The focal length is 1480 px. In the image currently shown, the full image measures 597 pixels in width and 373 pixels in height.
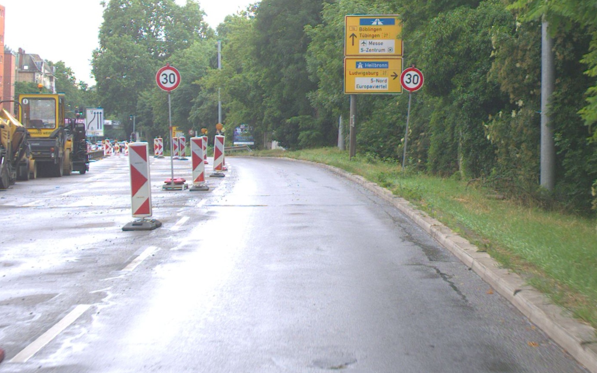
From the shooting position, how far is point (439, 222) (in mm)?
20939

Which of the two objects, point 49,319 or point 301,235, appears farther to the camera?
point 301,235

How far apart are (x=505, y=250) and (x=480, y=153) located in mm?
22115

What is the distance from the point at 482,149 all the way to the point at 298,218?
15.6 m

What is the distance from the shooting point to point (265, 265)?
50.8 feet

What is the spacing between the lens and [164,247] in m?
17.7

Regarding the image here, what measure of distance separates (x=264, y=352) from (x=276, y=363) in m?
0.26

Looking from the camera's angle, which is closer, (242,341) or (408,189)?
(242,341)

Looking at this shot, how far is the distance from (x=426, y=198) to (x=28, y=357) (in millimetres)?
17028

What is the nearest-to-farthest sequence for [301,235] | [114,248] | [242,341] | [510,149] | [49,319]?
[242,341] < [49,319] < [114,248] < [301,235] < [510,149]

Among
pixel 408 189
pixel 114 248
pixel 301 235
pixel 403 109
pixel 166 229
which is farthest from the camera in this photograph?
pixel 403 109

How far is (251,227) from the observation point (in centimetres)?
2087

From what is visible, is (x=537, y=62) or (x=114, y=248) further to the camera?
(x=537, y=62)

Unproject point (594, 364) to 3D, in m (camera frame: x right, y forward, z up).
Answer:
(1.85, 9.26, -1.11)

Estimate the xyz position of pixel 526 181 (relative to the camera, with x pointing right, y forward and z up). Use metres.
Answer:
(4.82, 31.22, 0.10)

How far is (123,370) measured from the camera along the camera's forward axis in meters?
9.09

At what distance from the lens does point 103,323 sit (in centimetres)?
1111

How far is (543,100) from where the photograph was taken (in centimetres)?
3231

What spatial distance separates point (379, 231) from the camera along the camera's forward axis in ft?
66.1

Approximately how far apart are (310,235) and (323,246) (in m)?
1.63

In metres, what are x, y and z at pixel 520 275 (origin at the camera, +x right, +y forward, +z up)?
(2.03, 13.52, -0.81)

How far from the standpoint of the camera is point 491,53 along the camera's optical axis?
116ft

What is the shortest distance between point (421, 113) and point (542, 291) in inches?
1668
